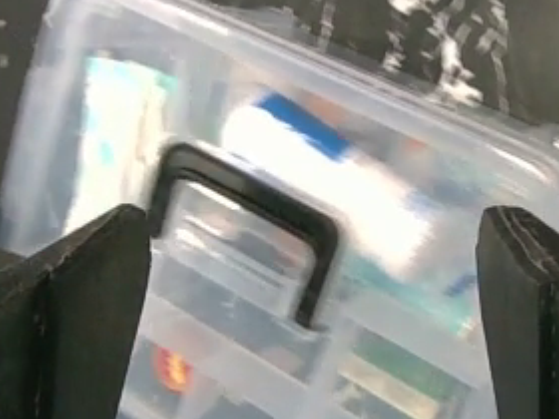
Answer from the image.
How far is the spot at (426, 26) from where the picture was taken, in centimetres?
37.0

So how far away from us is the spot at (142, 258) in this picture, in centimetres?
15.0

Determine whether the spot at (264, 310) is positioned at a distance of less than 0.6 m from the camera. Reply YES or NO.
YES

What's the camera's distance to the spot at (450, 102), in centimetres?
37.0

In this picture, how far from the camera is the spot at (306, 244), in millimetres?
268

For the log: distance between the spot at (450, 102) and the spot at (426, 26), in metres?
0.039

